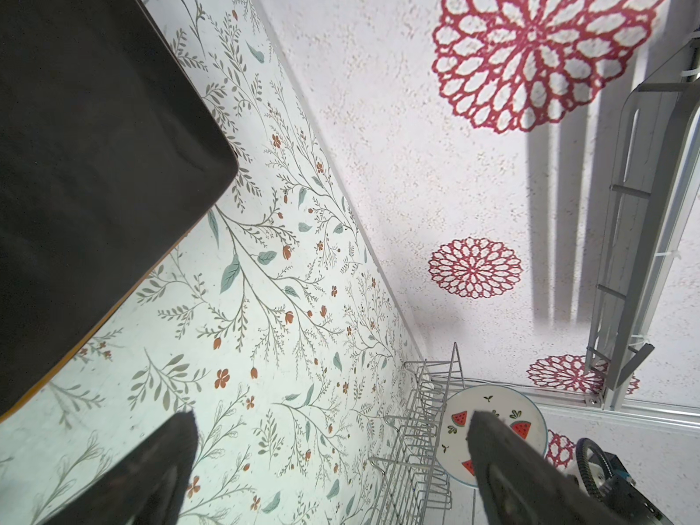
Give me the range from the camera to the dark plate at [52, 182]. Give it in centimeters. 13.8 centimeters, roughly.
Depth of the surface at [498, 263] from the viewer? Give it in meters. Approximately 0.582 meters.
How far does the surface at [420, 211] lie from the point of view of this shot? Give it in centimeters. 54.6 centimeters from the camera.
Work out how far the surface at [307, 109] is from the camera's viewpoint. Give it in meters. I'd estimate 0.437 meters.
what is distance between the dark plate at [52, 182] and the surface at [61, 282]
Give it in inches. Best guess: 1.9 inches.
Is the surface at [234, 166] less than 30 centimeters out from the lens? Yes.
